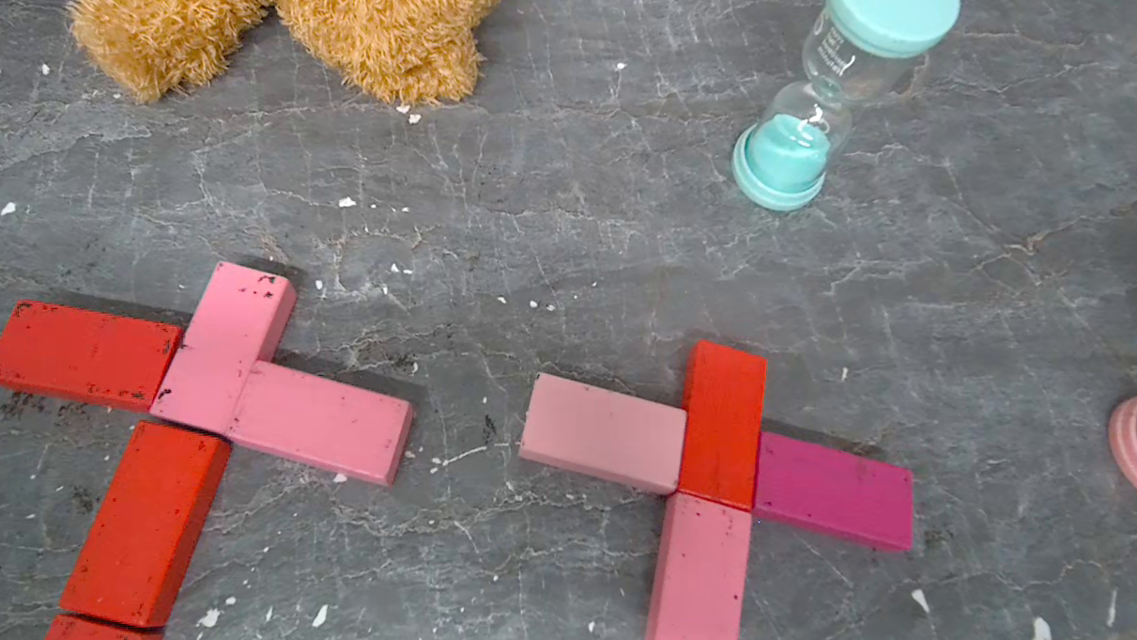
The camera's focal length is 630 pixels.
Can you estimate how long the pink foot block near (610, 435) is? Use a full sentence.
Lengthwise, the pink foot block near (610, 435) comes in at around 2.3 inches.
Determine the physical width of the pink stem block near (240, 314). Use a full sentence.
The width across the pink stem block near (240, 314) works out to 1.1 inches.
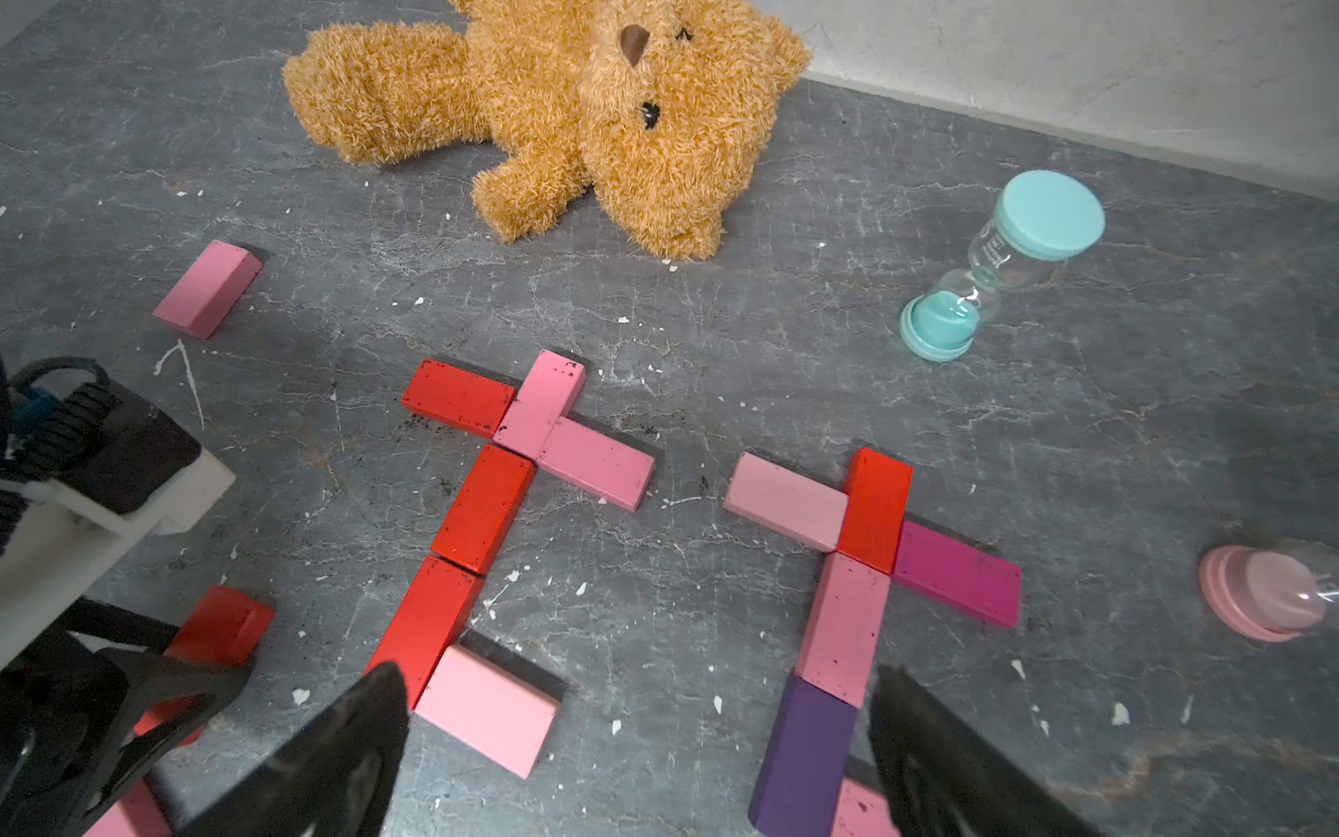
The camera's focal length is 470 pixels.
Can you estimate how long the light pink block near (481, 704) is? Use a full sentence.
Lengthwise, the light pink block near (481, 704) comes in at around 2.3 inches.
